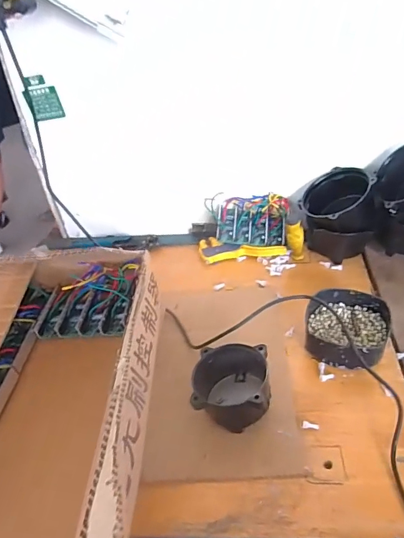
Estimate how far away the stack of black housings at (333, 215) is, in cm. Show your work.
Endpoints: (337, 167), (337, 264)
Physical size ≈ 18.1 cm
Apparent size = 264 - 167 = 97 px
Focal length ≈ 410 px
Distance = focal length × physical size / apparent size = 410 × 18.1 / 97 = 76.5 cm
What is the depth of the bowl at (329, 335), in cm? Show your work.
Endpoints: (305, 329), (390, 329)
Physical size ≈ 12.9 cm
Apparent size = 390 - 305 = 85 px
Distance = focal length × physical size / apparent size = 410 × 12.9 / 85 = 62.2 cm
